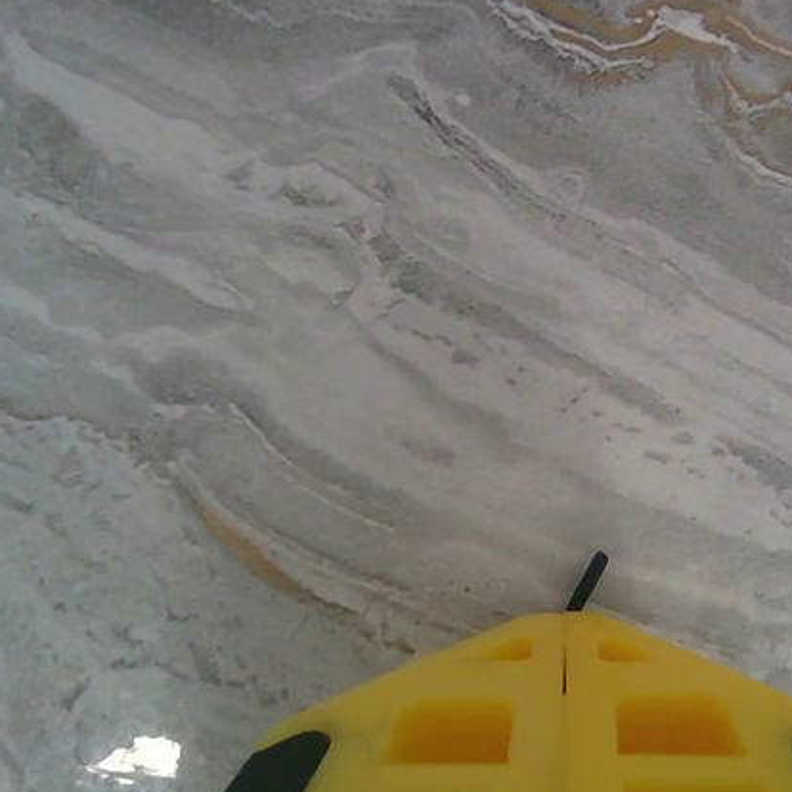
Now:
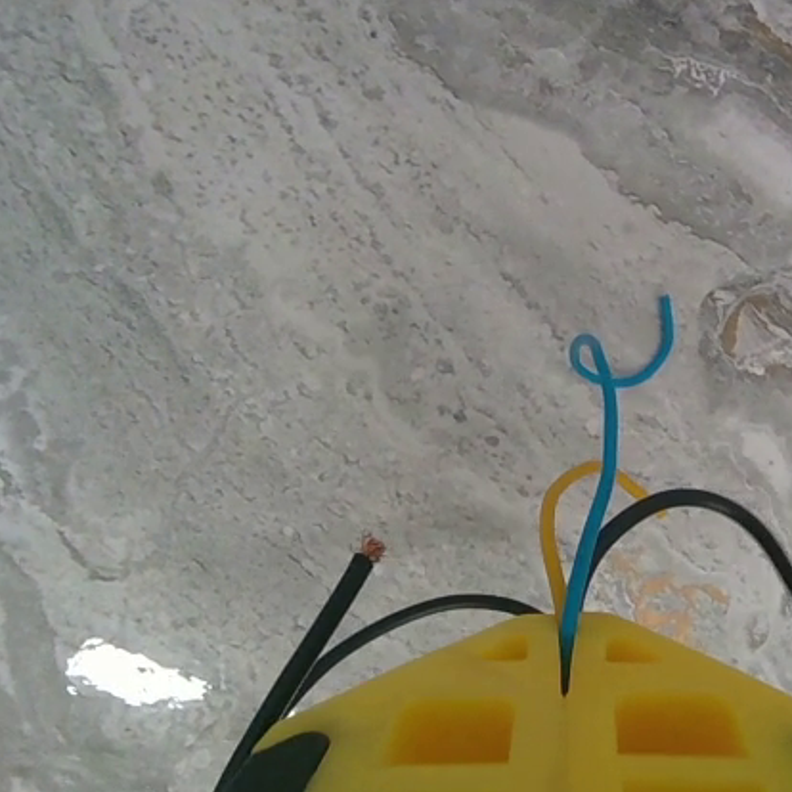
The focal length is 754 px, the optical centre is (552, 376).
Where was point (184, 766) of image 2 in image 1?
out of view
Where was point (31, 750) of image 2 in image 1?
out of view
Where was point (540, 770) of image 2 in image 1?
on the gripper
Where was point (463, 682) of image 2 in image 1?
on the gripper
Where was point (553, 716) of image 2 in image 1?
on the gripper
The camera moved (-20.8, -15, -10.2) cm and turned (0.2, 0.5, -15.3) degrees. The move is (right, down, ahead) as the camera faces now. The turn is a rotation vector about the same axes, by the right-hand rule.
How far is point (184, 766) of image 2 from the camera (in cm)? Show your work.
Match in image 1: out of view, so can't triangulate
Estimated depth ≈ 14.3 cm
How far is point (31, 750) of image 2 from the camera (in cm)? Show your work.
Match in image 1: out of view, so can't triangulate
Estimated depth ≈ 13.8 cm
